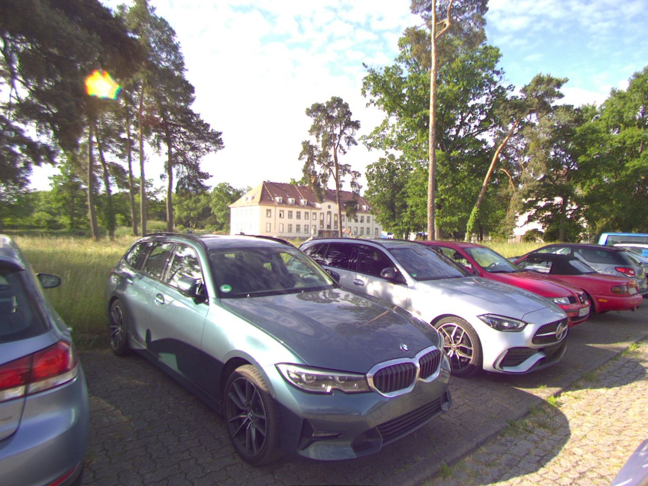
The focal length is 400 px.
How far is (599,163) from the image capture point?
53.6 metres

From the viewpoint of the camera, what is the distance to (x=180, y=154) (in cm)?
4653

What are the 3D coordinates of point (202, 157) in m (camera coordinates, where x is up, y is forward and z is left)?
(9.80, 48.39, 14.53)

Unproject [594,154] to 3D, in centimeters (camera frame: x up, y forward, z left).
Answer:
(1299, 6000, -4126)

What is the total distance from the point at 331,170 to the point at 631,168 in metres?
43.4

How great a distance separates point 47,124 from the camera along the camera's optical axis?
6.77 meters

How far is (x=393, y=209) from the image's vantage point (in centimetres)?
7793

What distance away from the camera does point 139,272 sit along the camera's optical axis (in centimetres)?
470

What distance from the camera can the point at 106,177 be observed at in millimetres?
45769

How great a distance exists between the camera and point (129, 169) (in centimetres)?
4199

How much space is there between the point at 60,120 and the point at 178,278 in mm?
4544

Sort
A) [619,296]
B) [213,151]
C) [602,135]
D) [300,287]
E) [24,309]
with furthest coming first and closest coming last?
[602,135], [213,151], [619,296], [24,309], [300,287]

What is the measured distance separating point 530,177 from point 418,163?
511 inches

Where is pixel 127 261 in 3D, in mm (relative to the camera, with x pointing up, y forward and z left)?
(-229, 5137, 2462)

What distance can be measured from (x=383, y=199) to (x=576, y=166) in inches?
1258

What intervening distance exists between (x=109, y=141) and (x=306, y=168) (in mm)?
24904

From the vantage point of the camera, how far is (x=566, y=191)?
52.9 metres

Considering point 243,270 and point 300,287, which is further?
point 243,270

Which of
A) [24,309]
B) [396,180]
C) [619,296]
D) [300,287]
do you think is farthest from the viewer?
[396,180]

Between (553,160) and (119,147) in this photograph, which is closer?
(119,147)

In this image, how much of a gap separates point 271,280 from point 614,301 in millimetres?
6507

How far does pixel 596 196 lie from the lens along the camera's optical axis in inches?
2036
